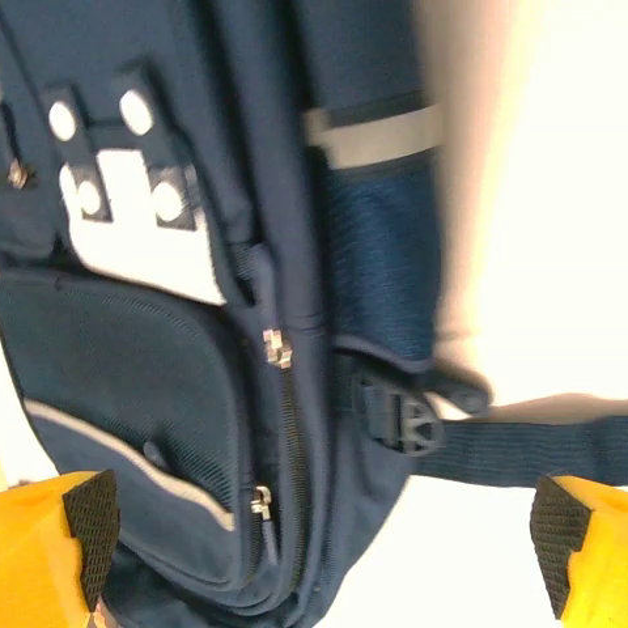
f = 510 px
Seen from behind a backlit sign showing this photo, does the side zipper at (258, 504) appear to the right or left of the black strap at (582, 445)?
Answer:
Right.
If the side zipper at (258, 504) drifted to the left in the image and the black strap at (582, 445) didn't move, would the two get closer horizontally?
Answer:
No.
